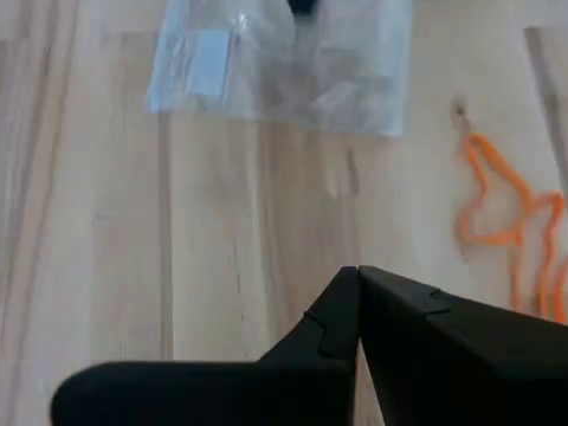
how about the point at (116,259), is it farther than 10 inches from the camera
no
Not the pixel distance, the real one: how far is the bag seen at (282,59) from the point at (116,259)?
around 149 millimetres
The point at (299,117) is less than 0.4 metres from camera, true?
yes
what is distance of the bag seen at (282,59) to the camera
around 235 millimetres
